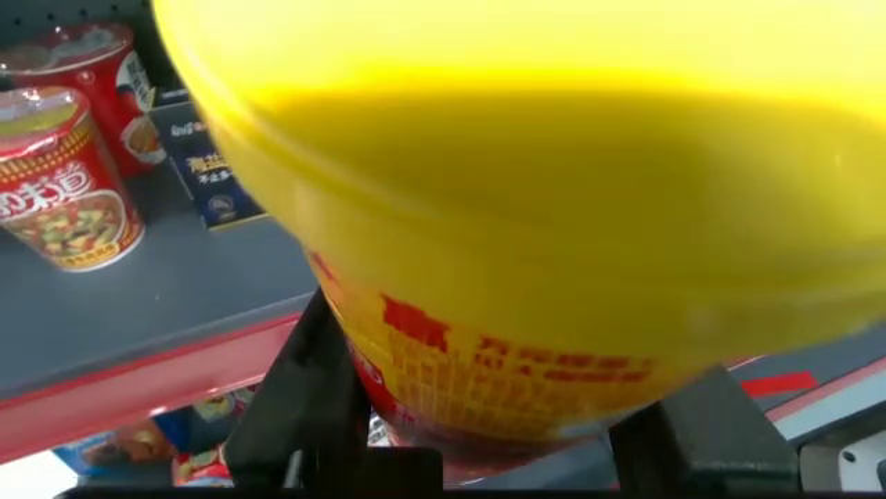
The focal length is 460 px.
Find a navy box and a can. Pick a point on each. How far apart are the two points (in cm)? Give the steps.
Navy box: at (226, 205), depth: about 33.7 cm
Can: at (69, 214), depth: about 28.7 cm
Offset across the image: about 7.8 cm
Depth offset = 33.7 - 28.7 = 5.0 cm
Straight-line distance = sqrt(offset across the image^2 + depth offset^2) = sqrt(7.8^2 + 5.0^2) = 9.3 cm
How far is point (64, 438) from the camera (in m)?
0.271
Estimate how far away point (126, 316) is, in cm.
29.5
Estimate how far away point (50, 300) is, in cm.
30.4
